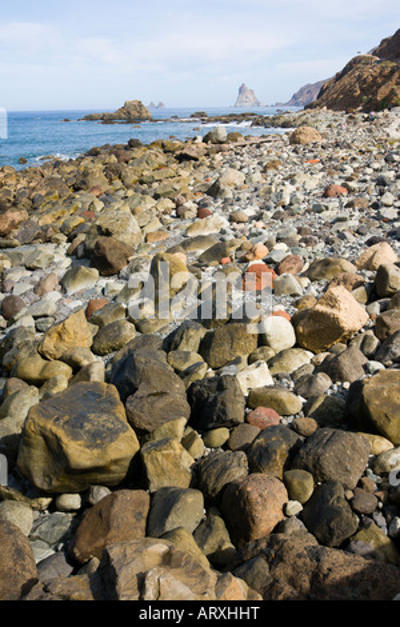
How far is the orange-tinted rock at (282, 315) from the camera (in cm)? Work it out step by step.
Endpoints: (272, 312), (290, 318)
True span ≈ 23.0 cm
Apparent span = sqrt((290 - 272)^2 + (318 - 312)^2) = 19 px
Focal length ≈ 460 px
Depth = focal length * true span / apparent span = 460 * 23.0 / 19 = 556.8 cm
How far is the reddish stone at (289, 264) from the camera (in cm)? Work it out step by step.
Endpoints: (276, 265), (303, 265)
True span ≈ 37.8 cm
Apparent span = 303 - 276 = 27 px
Depth = focal length * true span / apparent span = 460 * 37.8 / 27 = 644.0 cm
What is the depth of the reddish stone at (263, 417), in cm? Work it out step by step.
Endpoints: (245, 418), (280, 418)
True span ≈ 29.9 cm
Apparent span = 280 - 245 = 35 px
Depth = focal length * true span / apparent span = 460 * 29.9 / 35 = 393.0 cm
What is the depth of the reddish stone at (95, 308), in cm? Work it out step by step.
Endpoints: (85, 316), (107, 299)
True span ≈ 38.7 cm
Apparent span = sqrt((107 - 85)^2 + (316 - 299)^2) = 28 px
Depth = focal length * true span / apparent span = 460 * 38.7 / 28 = 635.8 cm
